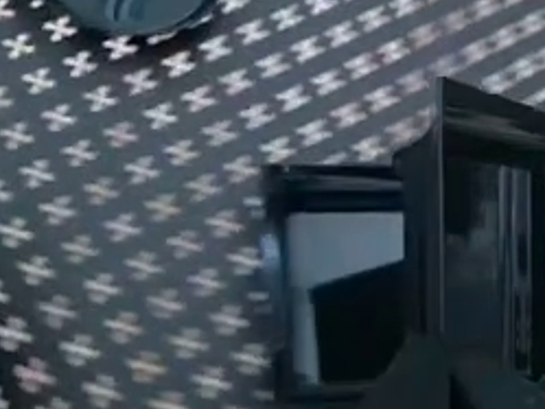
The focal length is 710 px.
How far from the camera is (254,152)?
0.641ft

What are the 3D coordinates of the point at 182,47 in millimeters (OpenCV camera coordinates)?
(-24, -43, 203)

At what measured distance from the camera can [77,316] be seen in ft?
0.59

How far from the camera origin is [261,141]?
0.20 m

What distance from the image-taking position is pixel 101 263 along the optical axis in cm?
18.4

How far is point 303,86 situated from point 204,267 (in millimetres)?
58

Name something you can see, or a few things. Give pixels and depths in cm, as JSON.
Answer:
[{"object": "square plate", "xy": [497, 265], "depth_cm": 12.8}]

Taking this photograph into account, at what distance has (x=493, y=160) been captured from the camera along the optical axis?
131 millimetres

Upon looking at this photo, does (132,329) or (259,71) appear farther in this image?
(259,71)

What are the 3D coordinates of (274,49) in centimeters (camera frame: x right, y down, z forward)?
(0.1, -4.3, 20.5)

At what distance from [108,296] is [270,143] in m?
0.06

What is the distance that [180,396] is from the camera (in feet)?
0.57

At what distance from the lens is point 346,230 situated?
17.5cm

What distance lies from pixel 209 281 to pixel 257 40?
0.230ft

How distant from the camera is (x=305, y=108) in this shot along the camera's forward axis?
20.0cm

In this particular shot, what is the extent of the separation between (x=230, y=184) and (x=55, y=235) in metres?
0.04

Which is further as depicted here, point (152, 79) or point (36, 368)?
point (152, 79)
